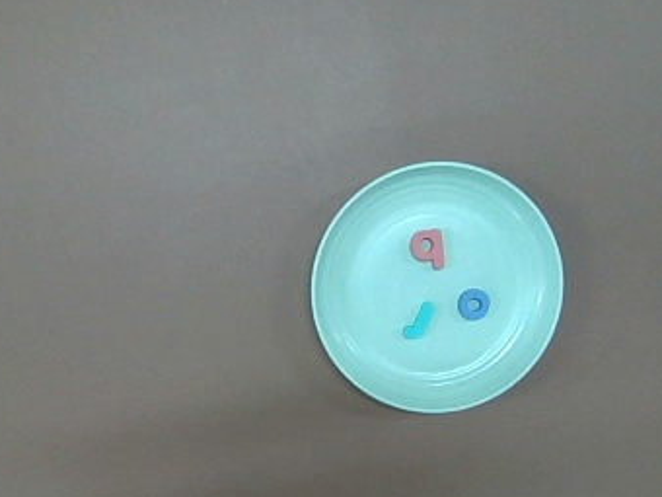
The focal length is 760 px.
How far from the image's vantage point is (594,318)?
0.640 meters

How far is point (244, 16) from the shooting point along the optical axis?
610mm

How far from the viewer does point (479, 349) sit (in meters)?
0.626

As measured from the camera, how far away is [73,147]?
1.978ft

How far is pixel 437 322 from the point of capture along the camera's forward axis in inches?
24.57

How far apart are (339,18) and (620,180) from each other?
25.9 centimetres

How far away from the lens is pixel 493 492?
639 mm

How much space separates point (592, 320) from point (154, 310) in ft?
1.185

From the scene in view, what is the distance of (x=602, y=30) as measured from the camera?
0.631 meters

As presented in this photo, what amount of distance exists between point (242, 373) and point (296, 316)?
66mm

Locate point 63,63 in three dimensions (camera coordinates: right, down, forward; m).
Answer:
(-0.214, -0.147, 0.600)

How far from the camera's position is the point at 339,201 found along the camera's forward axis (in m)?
0.621

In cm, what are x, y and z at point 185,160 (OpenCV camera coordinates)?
(-11.8, -7.0, 61.0)

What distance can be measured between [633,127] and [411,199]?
0.609 ft

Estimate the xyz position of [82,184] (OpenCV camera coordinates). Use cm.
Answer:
(-20.2, -5.2, 60.5)

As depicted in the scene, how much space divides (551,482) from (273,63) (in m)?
0.417

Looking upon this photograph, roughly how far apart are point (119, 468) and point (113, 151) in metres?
0.265

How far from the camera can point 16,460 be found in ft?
1.993
